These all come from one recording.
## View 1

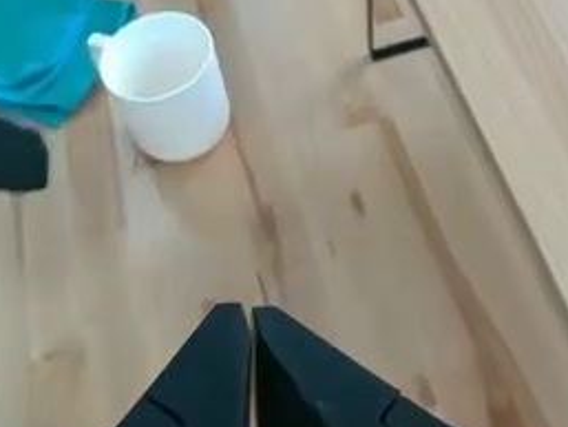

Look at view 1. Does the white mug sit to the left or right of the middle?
Left.
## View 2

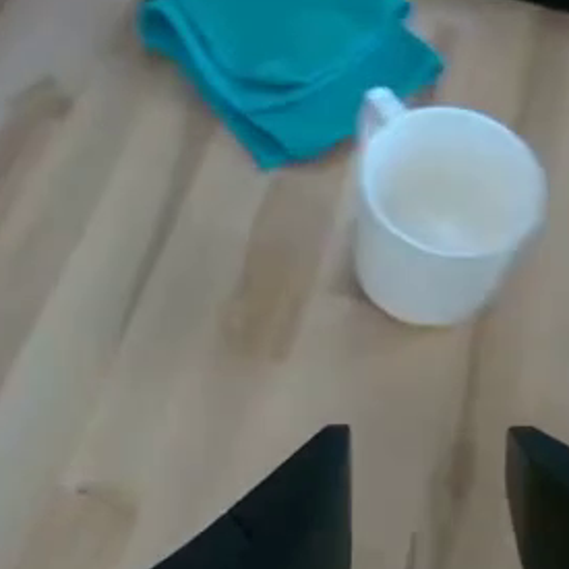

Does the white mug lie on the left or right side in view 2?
Right.
